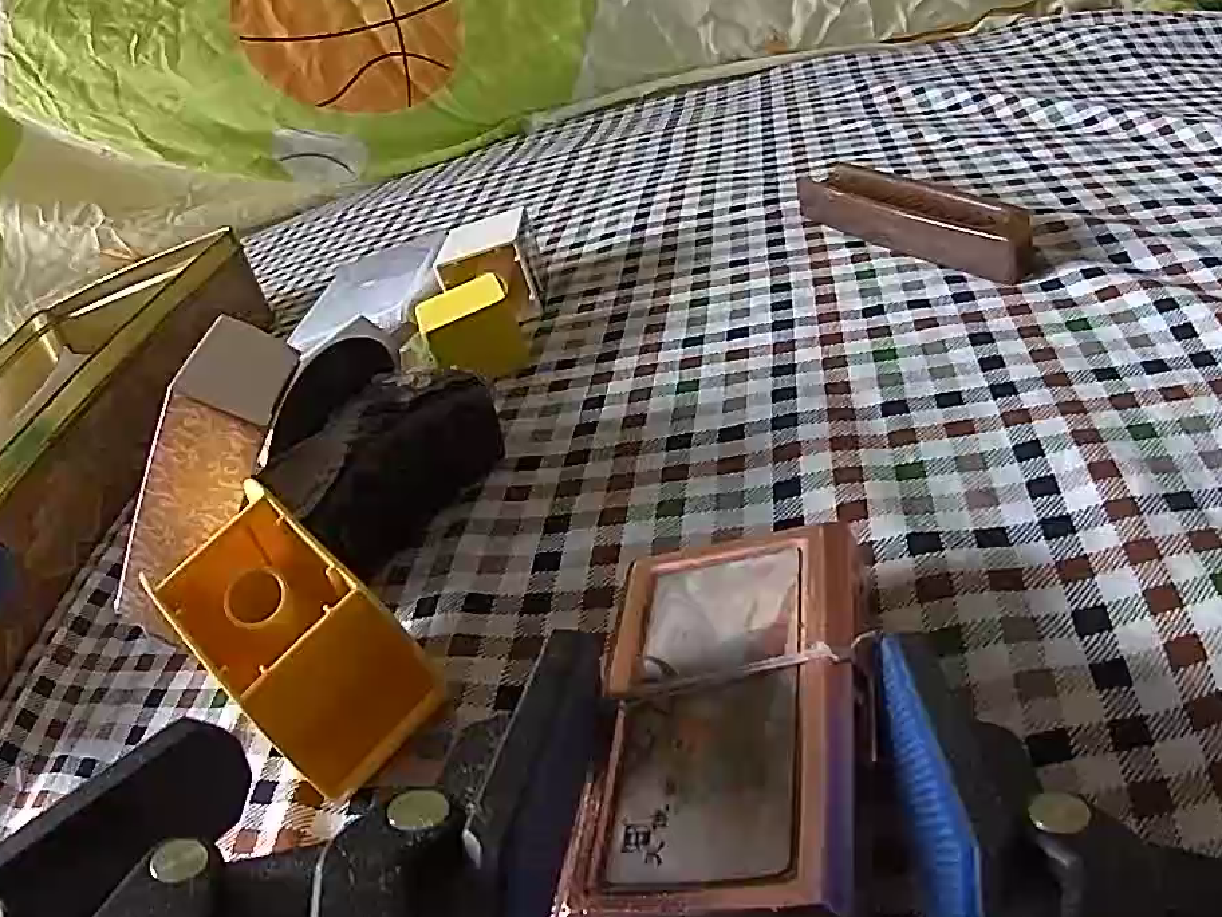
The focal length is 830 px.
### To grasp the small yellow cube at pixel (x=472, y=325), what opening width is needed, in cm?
Around 3 cm, I'd say.

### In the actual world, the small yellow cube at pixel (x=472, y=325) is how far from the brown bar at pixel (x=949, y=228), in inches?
Around 6 in, point to point.

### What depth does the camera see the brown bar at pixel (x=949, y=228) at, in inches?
About 9 in.

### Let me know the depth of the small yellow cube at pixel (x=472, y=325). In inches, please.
The depth is 10 in.

